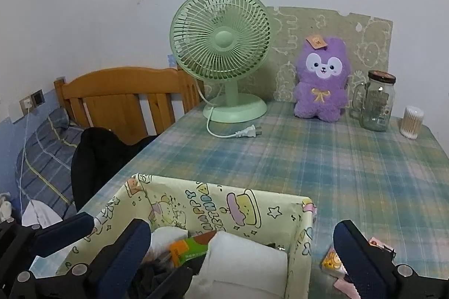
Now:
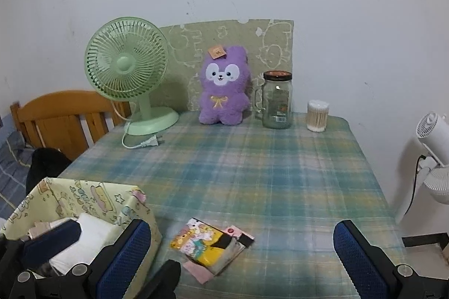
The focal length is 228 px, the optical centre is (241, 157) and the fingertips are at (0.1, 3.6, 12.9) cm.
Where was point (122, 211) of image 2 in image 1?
[302, 232]
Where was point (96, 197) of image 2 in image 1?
[233, 208]
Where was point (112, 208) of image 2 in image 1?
[255, 223]
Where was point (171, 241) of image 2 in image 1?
[325, 259]
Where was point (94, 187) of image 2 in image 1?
[235, 195]
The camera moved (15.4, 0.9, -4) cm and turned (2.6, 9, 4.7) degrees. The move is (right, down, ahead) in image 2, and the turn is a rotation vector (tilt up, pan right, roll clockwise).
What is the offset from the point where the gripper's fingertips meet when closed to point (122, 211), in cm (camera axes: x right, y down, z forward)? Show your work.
Match in image 1: (302, 232)
Lens distortion: too large to triangulate
Depth by eye ~ 20.9 cm
Right of the camera ~ -12.5 cm
Down from the camera ~ 5.5 cm
From the fingertips = (right, down, depth) - fingertips = (-12.5, 5.5, 20.9) - (0.1, 3.6, 12.9) = (-12.6, 1.9, 8.0) cm
Between the fingers? no
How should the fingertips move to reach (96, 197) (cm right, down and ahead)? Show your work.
Match in image 1: (233, 208)
Lens distortion: too large to triangulate
Depth by eye ~ 25.5 cm
Right of the camera ~ -19.2 cm
Down from the camera ~ 5.3 cm
From the fingertips = (right, down, depth) - fingertips = (-19.2, 5.3, 25.5) - (0.1, 3.6, 12.9) = (-19.3, 1.7, 12.6) cm
Between the fingers? no
